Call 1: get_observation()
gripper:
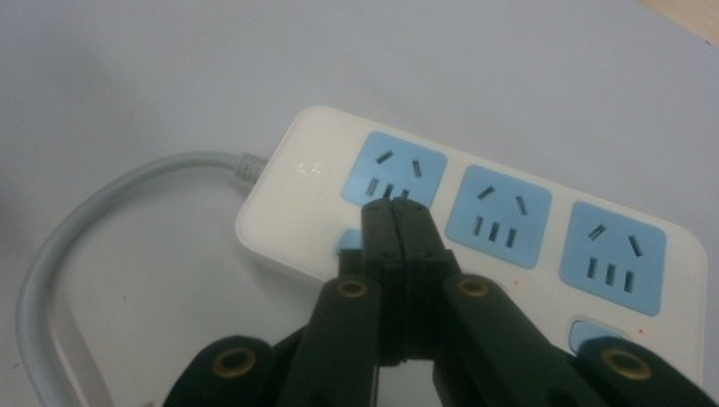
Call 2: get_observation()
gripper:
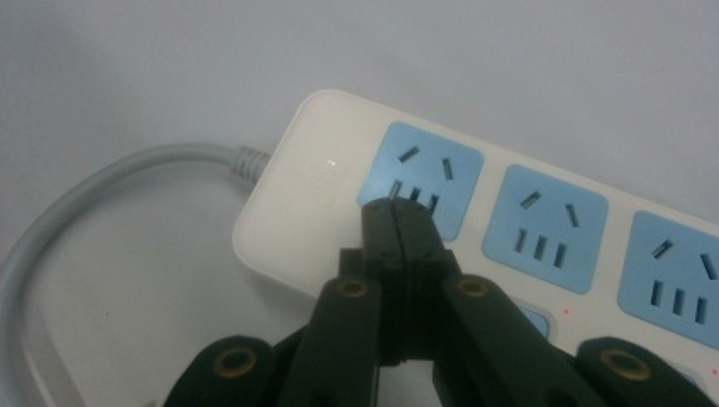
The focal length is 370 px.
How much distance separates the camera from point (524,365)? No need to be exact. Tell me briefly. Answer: Along the camera's viewing axis, point (524,365) is 5 centimetres out.
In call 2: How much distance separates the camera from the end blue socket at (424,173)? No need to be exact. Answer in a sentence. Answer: The distance between the lens and the end blue socket at (424,173) is 12 centimetres.
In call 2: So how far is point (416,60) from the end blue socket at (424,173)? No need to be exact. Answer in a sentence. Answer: The 3D distance between point (416,60) and the end blue socket at (424,173) comes to 8 centimetres.
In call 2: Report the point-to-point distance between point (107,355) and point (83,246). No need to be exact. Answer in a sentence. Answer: Point (83,246) lies at a distance from point (107,355) of about 4 centimetres.
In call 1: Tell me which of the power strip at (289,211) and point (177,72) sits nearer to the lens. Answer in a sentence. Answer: Between the power strip at (289,211) and point (177,72), the one that comes first in depth is the power strip at (289,211).
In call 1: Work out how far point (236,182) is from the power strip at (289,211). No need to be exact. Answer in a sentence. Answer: A straight line from point (236,182) to the power strip at (289,211) would be 5 centimetres long.
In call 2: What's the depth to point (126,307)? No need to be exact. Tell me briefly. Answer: The distance from the camera to point (126,307) is 14 centimetres.
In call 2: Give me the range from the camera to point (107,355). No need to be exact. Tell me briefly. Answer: The range from the camera to point (107,355) is 13 centimetres.
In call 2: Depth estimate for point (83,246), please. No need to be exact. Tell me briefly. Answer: Point (83,246) sits 15 centimetres from the camera.
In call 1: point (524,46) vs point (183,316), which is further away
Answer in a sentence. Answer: Between point (524,46) and point (183,316), the greater distance from the camera belongs to point (524,46).
